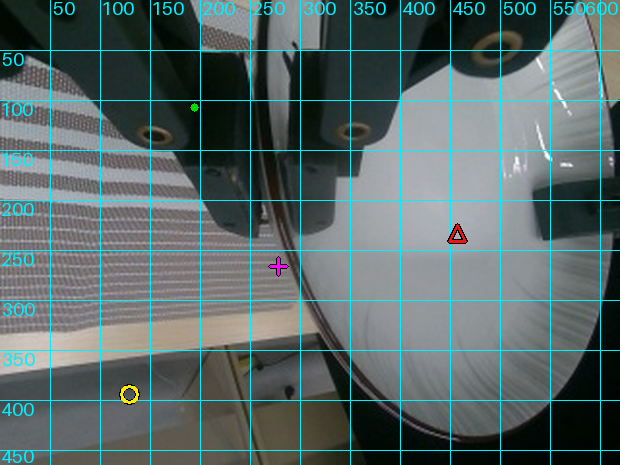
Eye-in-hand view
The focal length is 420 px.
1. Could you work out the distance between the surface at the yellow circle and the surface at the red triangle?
about 81.4 in
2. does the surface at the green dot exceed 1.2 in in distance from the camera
yes
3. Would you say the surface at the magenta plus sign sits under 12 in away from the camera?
no
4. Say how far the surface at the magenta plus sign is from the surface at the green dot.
about 14.1 in
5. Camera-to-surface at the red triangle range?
about 6.9 in
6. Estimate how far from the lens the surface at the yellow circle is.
about 74.8 in
